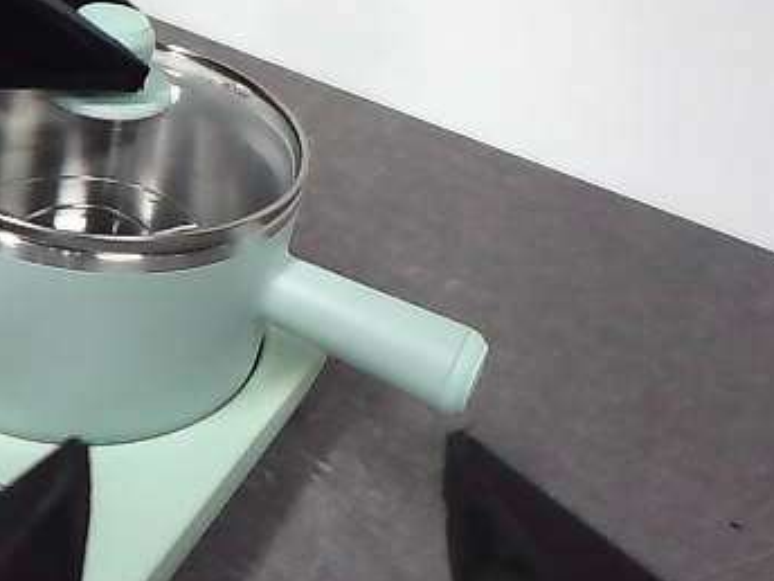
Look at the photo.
Along where the gripper points, the separation between its tips and the mint-green steamer located at (66, 329) is 194 mm.
The side of the gripper that the mint-green steamer located at (66, 329) is on is the left.
